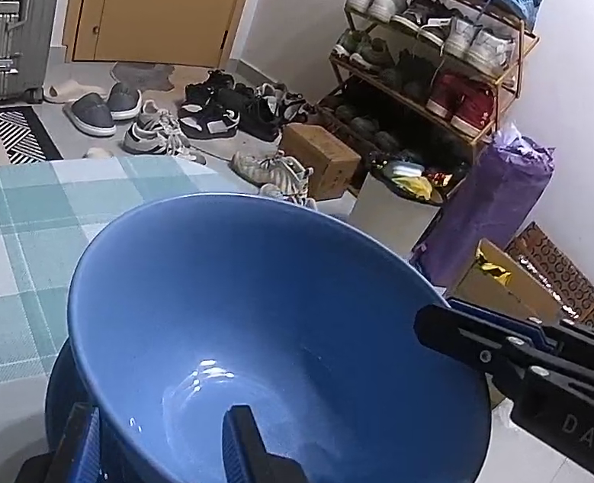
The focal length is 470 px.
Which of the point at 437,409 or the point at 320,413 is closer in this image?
the point at 437,409

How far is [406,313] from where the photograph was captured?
0.723 ft

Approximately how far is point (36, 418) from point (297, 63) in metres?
2.277

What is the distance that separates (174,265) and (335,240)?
0.268ft

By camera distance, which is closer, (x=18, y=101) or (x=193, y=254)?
(x=193, y=254)

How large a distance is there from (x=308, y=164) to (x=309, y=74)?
2.784 ft

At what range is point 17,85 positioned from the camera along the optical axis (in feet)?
4.492

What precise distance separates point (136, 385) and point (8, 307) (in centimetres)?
19.1

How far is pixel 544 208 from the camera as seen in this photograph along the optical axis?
4.976ft

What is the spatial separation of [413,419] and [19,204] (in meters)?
0.384

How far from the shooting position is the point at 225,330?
0.720ft

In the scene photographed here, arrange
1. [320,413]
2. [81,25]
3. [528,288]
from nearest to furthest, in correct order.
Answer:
1. [320,413]
2. [528,288]
3. [81,25]

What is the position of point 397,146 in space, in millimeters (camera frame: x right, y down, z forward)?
(370, -335, 1635)

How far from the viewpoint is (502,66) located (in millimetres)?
1343

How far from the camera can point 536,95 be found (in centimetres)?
146.3

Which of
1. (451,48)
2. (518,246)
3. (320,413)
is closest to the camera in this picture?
(320,413)

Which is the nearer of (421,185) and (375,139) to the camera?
(421,185)

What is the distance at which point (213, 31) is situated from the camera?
2366 millimetres

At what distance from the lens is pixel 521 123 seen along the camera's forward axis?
1.526 metres

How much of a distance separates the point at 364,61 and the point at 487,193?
0.653m

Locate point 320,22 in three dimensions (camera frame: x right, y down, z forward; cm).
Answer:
(17.2, -105.2, 211.5)

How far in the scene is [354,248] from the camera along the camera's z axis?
9.20 inches

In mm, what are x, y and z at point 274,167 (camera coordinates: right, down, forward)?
(-68, -236, 1498)
